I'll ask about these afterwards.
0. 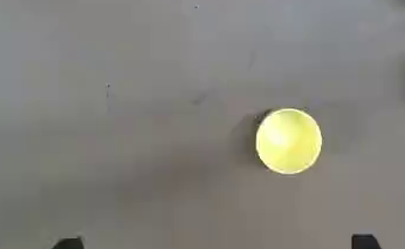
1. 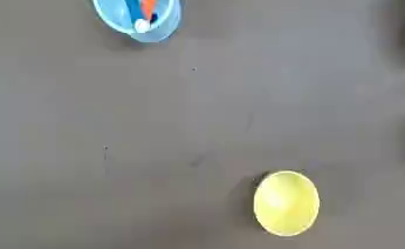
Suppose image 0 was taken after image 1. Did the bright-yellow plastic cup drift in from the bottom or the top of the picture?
the bottom
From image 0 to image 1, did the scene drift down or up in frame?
down
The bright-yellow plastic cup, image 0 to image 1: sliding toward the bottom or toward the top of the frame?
toward the bottom
